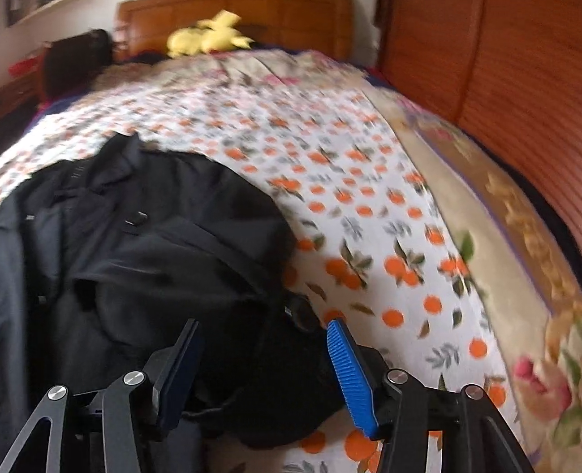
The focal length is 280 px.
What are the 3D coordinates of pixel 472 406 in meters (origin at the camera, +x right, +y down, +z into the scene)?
(0.053, 0.046, 0.054)

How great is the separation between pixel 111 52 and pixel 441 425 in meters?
2.051

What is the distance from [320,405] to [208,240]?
12.7 centimetres

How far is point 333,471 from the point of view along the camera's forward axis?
0.441ft

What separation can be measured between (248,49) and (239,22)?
0.308m

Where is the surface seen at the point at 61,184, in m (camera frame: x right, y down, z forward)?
(-0.374, -0.095, 0.332)

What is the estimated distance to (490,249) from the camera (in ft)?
0.924

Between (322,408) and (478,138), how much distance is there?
0.819m

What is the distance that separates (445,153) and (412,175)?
5.05 inches

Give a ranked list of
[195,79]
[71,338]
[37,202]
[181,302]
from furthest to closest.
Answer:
[195,79]
[37,202]
[71,338]
[181,302]

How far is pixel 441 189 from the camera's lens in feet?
1.195

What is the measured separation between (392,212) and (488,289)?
157 millimetres

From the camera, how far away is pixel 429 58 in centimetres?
81.6

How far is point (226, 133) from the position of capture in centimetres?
50.3

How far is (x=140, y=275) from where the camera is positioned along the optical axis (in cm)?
14.0

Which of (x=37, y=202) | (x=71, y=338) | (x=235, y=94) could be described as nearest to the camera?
(x=71, y=338)

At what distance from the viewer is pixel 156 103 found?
688 mm

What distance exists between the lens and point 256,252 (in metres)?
0.191

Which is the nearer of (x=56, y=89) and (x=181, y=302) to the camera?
(x=181, y=302)

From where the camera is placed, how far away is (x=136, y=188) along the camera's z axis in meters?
0.328

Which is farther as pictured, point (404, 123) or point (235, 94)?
point (235, 94)

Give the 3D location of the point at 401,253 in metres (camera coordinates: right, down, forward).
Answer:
(0.124, 0.018, 0.292)

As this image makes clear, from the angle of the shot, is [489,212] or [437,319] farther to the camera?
[489,212]
